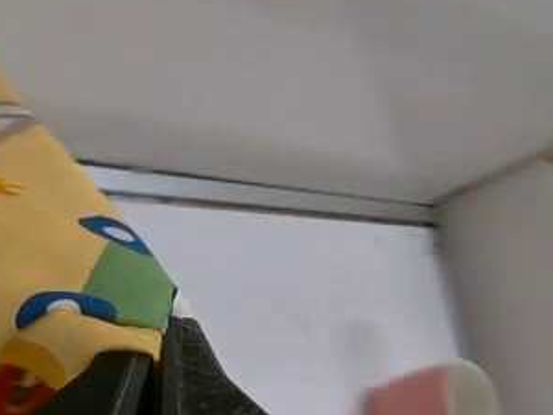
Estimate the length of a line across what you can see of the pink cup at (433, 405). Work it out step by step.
Real size ≈ 13.3 cm
Edge pixels: (360, 405), (500, 405)
Apparent size = 500 − 360 = 140 px
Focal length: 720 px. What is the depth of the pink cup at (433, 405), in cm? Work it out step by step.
Distance from the camera = focal length × real size / apparent size = 720 × 13.3 / 140 = 68.4 cm
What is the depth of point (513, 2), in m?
0.47
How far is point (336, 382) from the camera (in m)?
0.72
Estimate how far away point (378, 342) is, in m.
0.78
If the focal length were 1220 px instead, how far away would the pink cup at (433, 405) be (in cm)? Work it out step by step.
Distance from the camera = focal length × real size / apparent size = 1220 × 13.3 / 140 = 115.9 cm
